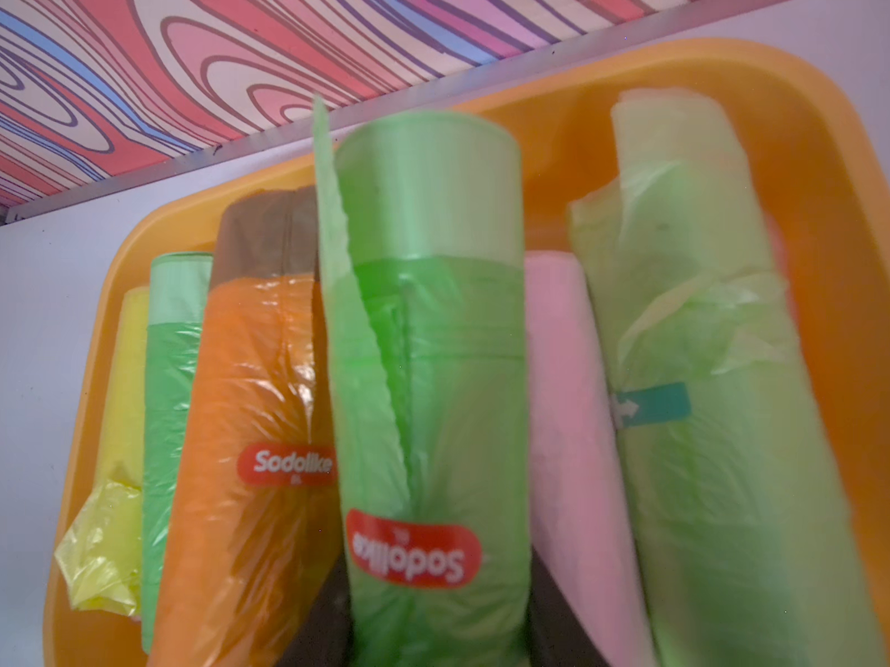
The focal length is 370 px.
Q1. To reach where the shallow orange-yellow plastic storage box at pixel (873, 288) sits, must the red label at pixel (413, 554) move closer to the camera or farther from the camera?
A1. Farther.

Q2. With respect to the orange roll at pixel (253, 540), is the green roll at pixel (743, 533) on the right or the left as seen in the photo?
A2. Right.

Q3. As the camera sees it, how much left or right, up or down, and forward or back does the shallow orange-yellow plastic storage box at pixel (873, 288) need to travel to get to the green roll at pixel (743, 533)? (in cm)
A3. 5.2 centimeters to the left, 5.7 centimeters down, 1.7 centimeters back.

Q4. relative to the orange roll at pixel (253, 540), is the red label left or right in the picture?
A4. Right.

Q5. The red label won't move. To reach it, does the shallow orange-yellow plastic storage box at pixel (873, 288) go up or down in the image?
A5. Down.

Q6. Which vertical direction in the image is the orange roll at pixel (253, 540) from the shallow orange-yellow plastic storage box at pixel (873, 288)? Answer up or down.
A6. Down.

